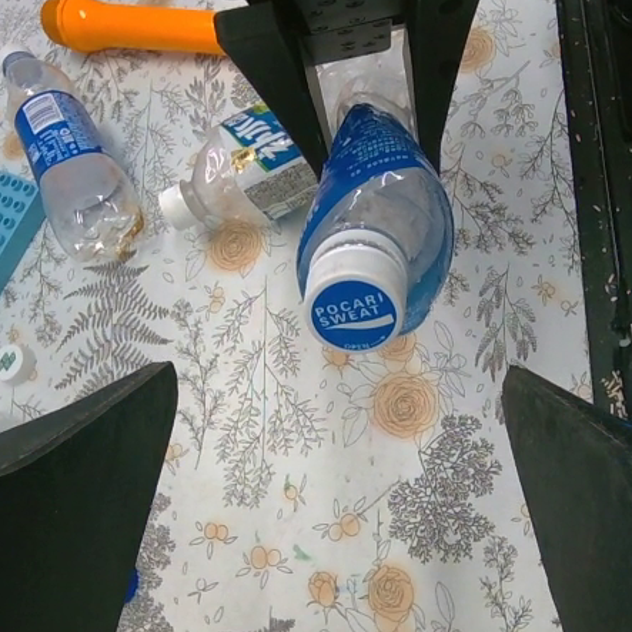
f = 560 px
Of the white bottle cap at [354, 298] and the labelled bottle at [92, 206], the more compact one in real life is the white bottle cap.
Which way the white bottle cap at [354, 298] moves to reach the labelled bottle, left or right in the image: left.
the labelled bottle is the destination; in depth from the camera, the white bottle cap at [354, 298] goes farther
